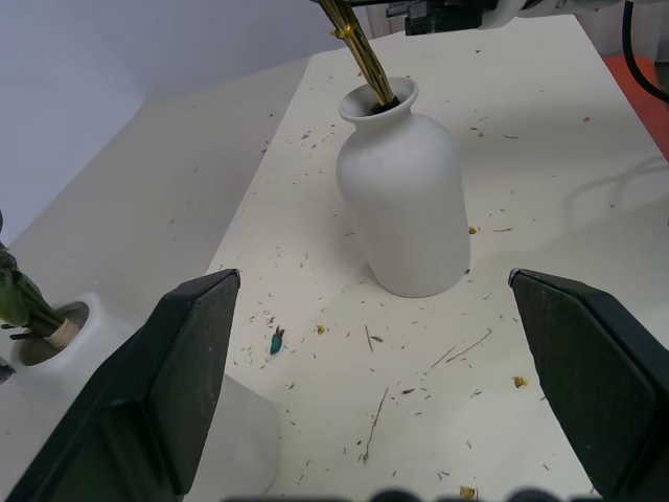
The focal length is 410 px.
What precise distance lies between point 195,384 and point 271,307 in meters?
0.269

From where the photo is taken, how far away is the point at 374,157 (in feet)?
0.742

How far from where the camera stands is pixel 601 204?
299 millimetres

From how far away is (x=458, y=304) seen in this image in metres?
0.281

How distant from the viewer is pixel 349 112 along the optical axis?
0.233 meters

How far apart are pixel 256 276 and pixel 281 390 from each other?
12.4 centimetres

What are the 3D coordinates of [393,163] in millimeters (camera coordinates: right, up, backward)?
(32, 48, -224)

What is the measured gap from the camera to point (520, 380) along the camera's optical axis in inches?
9.15

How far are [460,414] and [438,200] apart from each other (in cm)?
12.3

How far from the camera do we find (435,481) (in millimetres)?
212

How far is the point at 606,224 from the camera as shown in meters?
0.285

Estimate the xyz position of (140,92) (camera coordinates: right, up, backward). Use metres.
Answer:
(-0.401, 0.331, -0.847)

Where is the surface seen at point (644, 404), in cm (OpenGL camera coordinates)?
(4.6, -2.2, -6.0)

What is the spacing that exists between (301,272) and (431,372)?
5.82 inches

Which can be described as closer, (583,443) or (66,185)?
(583,443)

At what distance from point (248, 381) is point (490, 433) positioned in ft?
0.542

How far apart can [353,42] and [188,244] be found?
12.17 inches

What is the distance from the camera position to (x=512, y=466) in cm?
20.4

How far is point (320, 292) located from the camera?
33.5 cm

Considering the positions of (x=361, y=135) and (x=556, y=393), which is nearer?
(x=556, y=393)

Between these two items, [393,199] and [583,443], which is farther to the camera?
[393,199]

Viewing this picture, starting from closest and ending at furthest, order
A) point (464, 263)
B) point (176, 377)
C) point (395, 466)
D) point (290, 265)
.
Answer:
point (176, 377)
point (395, 466)
point (464, 263)
point (290, 265)

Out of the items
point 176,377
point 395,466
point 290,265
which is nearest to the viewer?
point 176,377
